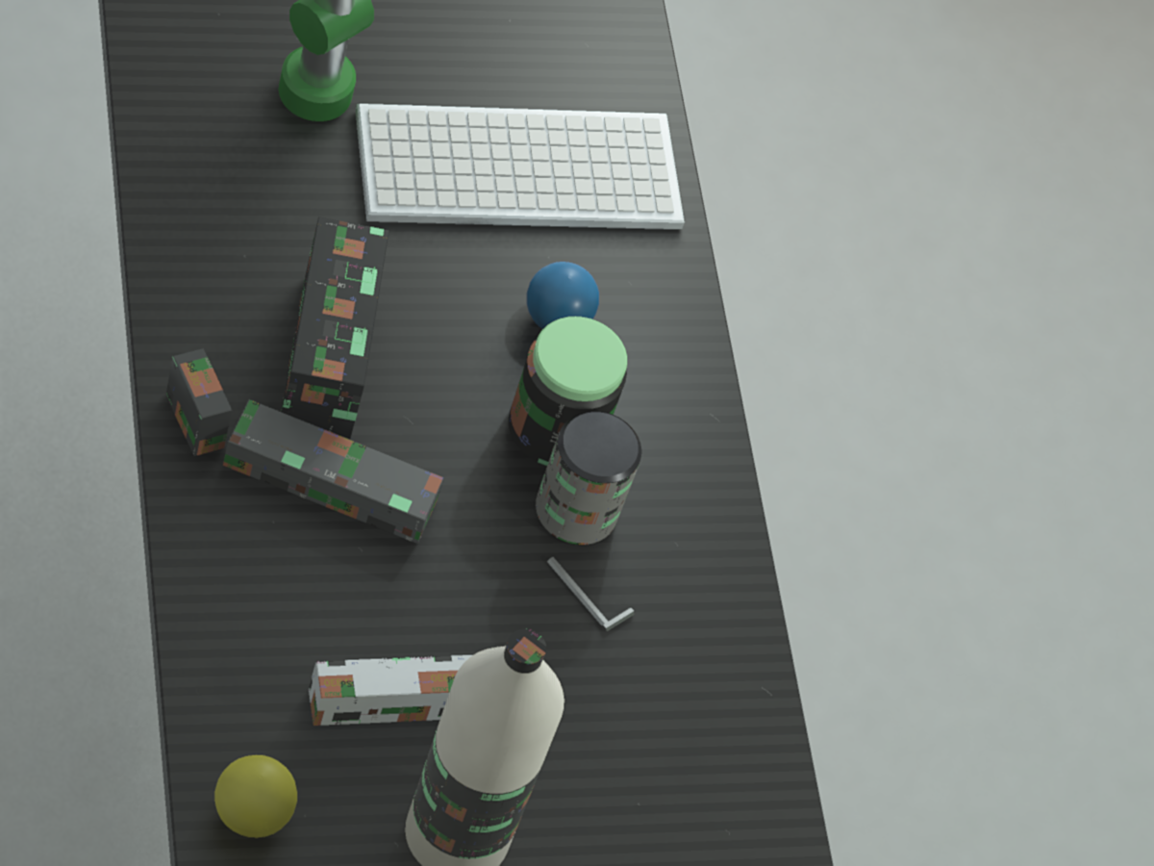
Given 700 centimetres, is the spot at (604, 513) nearer the camera than that? Reply YES or NO.
=> YES
Which of the box @ (335, 325) and the spot at (16, 643) is the camera farther from?
=> the spot at (16, 643)
Report the depth value at the ball @ (256, 796). Don't use digits.
=> two hundred seventy-nine centimetres
Please tell me the depth of the hex key @ (587, 601) as seen from the camera. Don't use digits.
=> three hundred two centimetres
Work out how far the spot at (320, 616) is from the camera's viewpoint. Don't use digits.
=> two hundred ninety-seven centimetres
If I'm looking through this camera, how far away is the spot at (435, 841)? Don't use digits.
=> two hundred eighty-one centimetres
